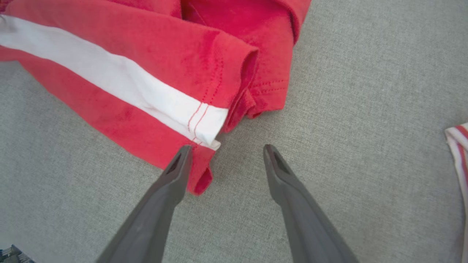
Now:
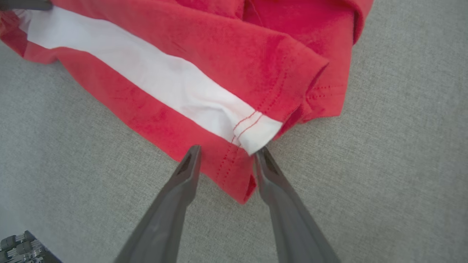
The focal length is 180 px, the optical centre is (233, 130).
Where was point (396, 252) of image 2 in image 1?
[345, 232]
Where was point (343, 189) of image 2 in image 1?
hidden
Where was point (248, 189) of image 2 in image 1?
[200, 181]
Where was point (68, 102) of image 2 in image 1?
[37, 112]
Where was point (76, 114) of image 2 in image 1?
[44, 124]
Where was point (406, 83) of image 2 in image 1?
[351, 74]
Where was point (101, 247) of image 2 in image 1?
[74, 249]
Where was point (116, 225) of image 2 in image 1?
[87, 226]
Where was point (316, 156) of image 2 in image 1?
hidden
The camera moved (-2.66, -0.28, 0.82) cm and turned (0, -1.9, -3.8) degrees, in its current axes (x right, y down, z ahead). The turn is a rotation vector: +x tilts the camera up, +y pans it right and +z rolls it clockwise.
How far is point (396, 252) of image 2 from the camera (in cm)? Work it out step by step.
Match in image 1: (345, 232)
Lens distortion: too large to triangulate
Estimated depth ≈ 10.1 cm
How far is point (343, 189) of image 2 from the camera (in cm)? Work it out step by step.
Match in image 1: hidden, so can't triangulate
Estimated depth ≈ 10.9 cm
